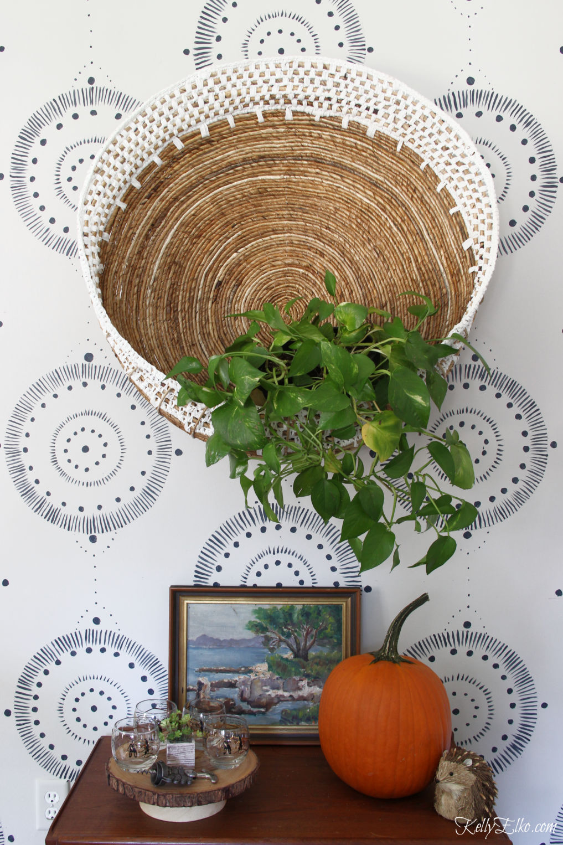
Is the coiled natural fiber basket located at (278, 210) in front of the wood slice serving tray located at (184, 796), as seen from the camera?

no

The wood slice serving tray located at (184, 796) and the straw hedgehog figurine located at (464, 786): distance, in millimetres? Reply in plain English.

Straight-line distance, the wood slice serving tray located at (184, 796) to the straw hedgehog figurine located at (464, 786): 454 mm.

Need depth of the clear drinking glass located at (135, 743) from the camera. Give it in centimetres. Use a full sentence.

In camera coordinates, the clear drinking glass located at (135, 743) has a depth of 136.3 cm.

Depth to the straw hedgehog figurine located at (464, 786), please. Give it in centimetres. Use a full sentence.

The depth of the straw hedgehog figurine located at (464, 786) is 130.5 cm.

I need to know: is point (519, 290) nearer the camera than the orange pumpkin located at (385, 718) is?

no

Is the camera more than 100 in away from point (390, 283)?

no

